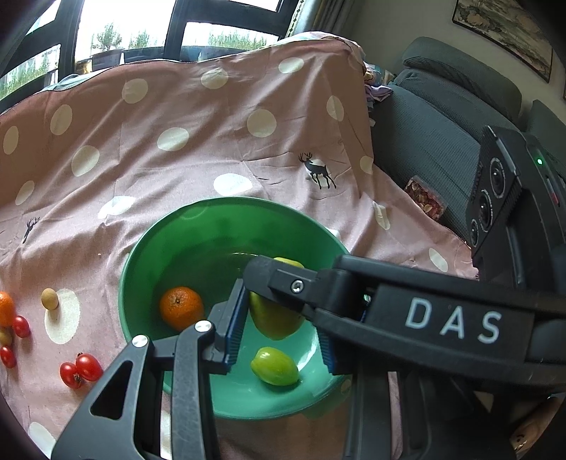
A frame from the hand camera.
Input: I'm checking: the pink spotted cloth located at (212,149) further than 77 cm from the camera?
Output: no
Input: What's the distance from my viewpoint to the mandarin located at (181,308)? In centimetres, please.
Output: around 16.9 cm
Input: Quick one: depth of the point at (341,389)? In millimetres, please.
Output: around 115 mm
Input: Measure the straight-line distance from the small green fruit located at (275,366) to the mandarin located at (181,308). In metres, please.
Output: around 0.096 m
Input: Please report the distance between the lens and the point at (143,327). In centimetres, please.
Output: around 13.3 cm
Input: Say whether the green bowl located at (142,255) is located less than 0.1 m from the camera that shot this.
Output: no
